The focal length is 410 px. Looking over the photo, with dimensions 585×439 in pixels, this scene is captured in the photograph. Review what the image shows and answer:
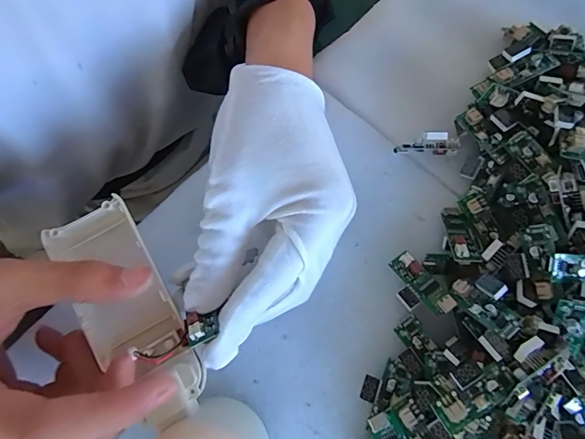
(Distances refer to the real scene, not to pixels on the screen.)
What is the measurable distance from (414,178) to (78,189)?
236 millimetres

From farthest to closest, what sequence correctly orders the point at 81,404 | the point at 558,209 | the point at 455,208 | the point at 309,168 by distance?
the point at 455,208 > the point at 558,209 > the point at 309,168 > the point at 81,404

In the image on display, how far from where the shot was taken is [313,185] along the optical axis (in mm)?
184

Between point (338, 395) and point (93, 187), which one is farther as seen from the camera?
point (93, 187)

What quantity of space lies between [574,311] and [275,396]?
0.15 metres

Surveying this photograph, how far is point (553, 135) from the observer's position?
221mm

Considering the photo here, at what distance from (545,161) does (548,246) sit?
0.156 ft

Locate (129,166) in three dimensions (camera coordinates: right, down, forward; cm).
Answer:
(-12.7, -4.2, 32.0)

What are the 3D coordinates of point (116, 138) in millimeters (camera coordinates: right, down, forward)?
(-120, -56, 279)

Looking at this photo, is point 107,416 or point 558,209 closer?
point 107,416

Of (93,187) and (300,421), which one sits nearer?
(300,421)

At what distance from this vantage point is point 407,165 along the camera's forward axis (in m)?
0.25

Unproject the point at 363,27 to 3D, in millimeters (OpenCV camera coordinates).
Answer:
(51, -138, 287)

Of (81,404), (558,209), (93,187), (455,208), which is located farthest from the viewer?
(93,187)

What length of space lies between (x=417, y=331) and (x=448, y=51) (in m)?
0.19

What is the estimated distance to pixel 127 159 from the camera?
311 mm

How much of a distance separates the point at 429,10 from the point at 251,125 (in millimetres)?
191

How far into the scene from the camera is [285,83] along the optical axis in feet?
0.65

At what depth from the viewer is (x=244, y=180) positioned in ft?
0.61

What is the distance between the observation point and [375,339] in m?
0.23

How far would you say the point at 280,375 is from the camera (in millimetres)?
226

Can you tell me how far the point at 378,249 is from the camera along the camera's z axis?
0.791 feet

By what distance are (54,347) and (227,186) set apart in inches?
4.92
